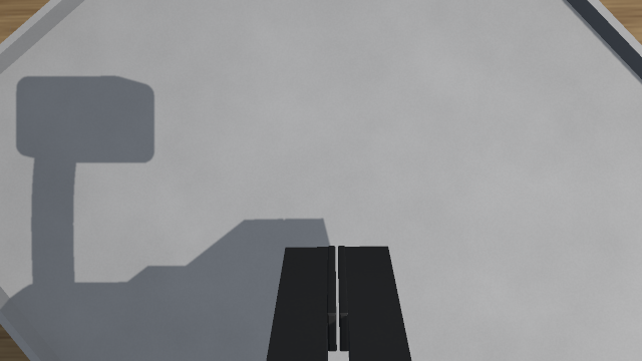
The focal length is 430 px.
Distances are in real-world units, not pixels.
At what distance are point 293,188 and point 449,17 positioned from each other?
97 millimetres

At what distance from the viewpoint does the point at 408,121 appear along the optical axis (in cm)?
18.1

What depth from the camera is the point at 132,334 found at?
0.591 ft

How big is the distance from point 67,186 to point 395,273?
143mm

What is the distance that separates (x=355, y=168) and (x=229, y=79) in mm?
66

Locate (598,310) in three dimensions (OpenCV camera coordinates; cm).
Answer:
(11.2, 5.3, 17.5)

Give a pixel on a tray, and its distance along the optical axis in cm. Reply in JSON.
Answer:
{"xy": [320, 148], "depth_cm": 18.1}

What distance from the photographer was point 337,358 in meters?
0.177

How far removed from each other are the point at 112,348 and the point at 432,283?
5.34 inches

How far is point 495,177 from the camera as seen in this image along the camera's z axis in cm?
17.9

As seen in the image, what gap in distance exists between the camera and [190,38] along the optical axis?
0.185m

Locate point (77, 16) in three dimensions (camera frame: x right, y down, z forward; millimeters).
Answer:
(-105, -71, 187)

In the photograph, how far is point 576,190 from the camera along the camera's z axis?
17.7 centimetres

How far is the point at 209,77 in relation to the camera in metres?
0.184

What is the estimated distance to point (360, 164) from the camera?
180 mm
